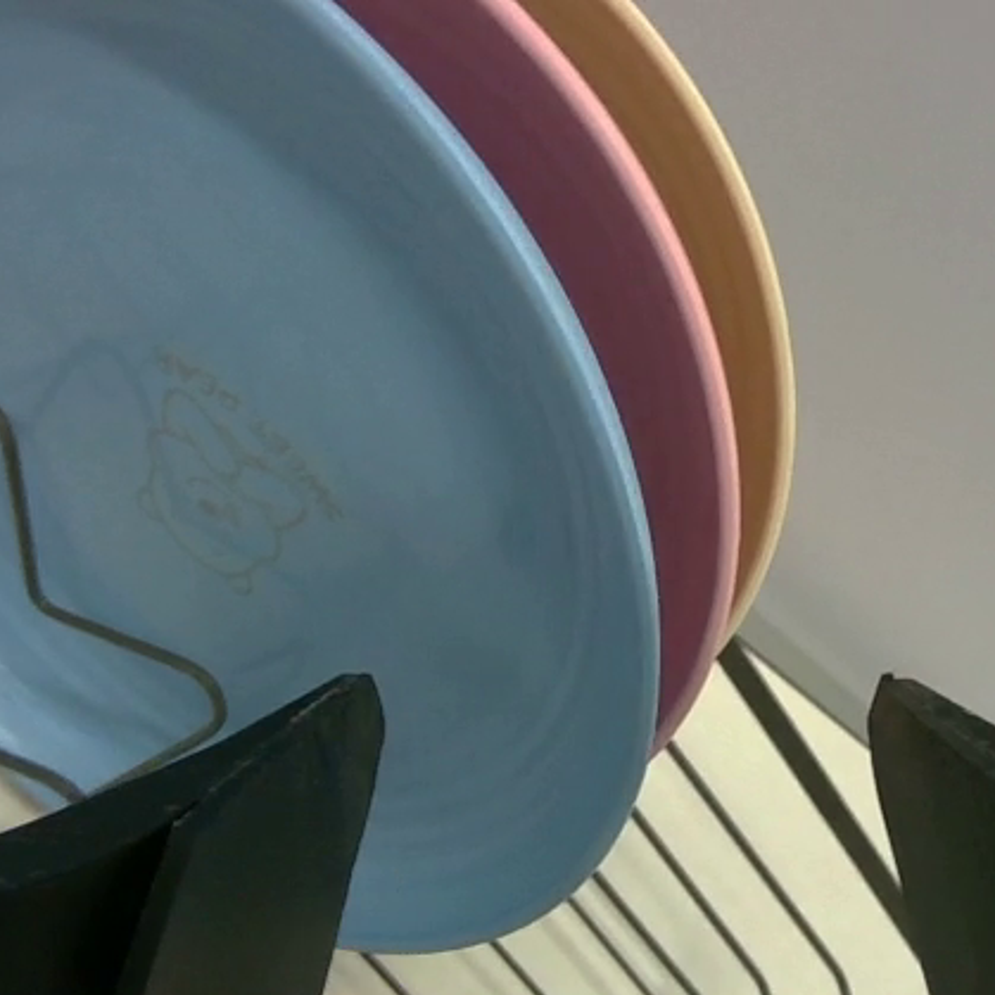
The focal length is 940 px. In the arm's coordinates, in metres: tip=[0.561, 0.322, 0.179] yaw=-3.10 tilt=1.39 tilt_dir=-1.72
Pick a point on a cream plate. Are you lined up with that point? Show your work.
Cream plate: pixel (742, 286)
Spot straight below the gripper: (617, 697)
Gap right in the picture ≈ -0.008 m (measured in the arm's xy plane; from this camera angle, the point appears right of the landing spot)
Gap up in the picture ≈ 0.057 m
Picture right, in the arm's axes = (cos(yaw), sin(yaw)) = (cos(-3.10), sin(-3.10)) = (-0.999, -0.042)
Picture up, in the arm's axes = (-sin(yaw), cos(yaw)) = (0.042, -0.999)
Move = gap right × picture right + gap up × picture up = -0.008 × (-0.999, -0.042) + 0.057 × (0.042, -0.999) = (0.010, -0.057) m
Goal = tip + move = (0.561, 0.322) + (0.010, -0.057) = (0.571, 0.265) m
Distance to move = √(0.010² + (-0.057)²) = 0.058 m
Lined up (within 0.02 m)? 0.058 ≥ 0.02, so no
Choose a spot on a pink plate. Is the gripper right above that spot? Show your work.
Pink plate: pixel (632, 357)
Spot straight below the gripper: (617, 697)
Gap right in the picture ≈ -0.027 m
Gap up in the picture ≈ 0.036 m
Picture right, in the arm's axes = (cos(yaw), sin(yaw)) = (cos(-3.10), sin(-3.10)) = (-0.999, -0.042)
Picture up, in the arm's axes = (-sin(yaw), cos(yaw)) = (0.042, -0.999)
Move = gap right × picture right + gap up × picture up = -0.027 × (-0.999, -0.042) + 0.036 × (0.042, -0.999) = (0.028, -0.035) m
Goal = tip + move = (0.561, 0.322) + (0.028, -0.035) = (0.589, 0.287) m
Distance to move = √(0.028² + (-0.035)²) = 0.045 m
Lined up (within 0.02 m)? 0.045 ≥ 0.02, so no
